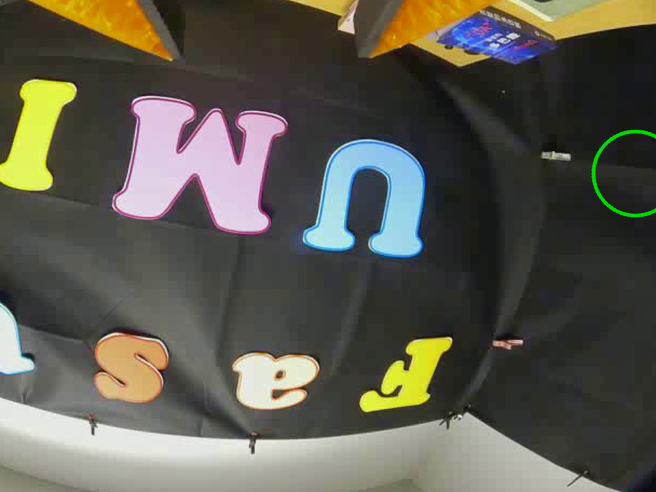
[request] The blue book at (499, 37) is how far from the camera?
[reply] Approx. 58.2 cm
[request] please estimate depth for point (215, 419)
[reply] Approx. 89.2 cm
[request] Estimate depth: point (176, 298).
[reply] Approx. 76.3 cm
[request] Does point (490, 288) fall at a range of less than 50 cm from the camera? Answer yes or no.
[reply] No
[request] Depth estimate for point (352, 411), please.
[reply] Approx. 108.1 cm
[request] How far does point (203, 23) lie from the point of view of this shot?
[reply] Approx. 62.2 cm
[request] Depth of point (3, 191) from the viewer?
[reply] Approx. 54.4 cm
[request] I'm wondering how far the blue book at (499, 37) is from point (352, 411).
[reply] Approx. 127.5 cm
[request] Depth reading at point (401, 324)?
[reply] Approx. 104.4 cm
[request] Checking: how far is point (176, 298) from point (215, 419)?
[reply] Approx. 47.1 cm
